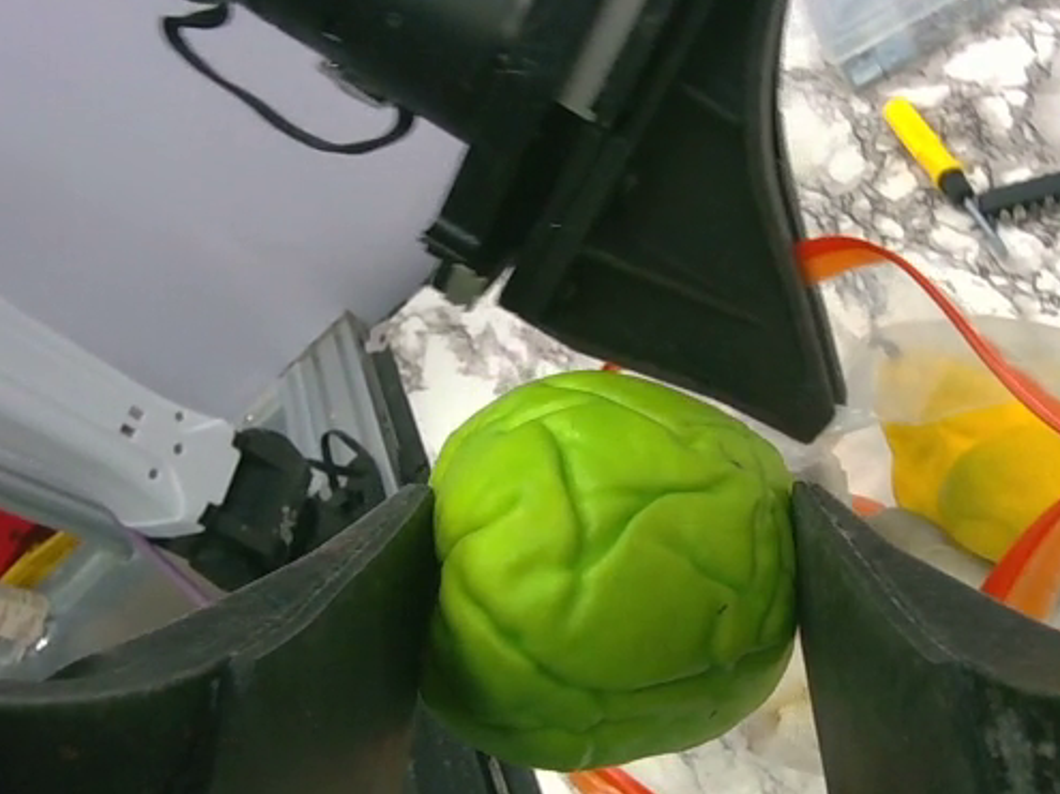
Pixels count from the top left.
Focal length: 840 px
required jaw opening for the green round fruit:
5 cm
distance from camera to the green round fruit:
12 cm
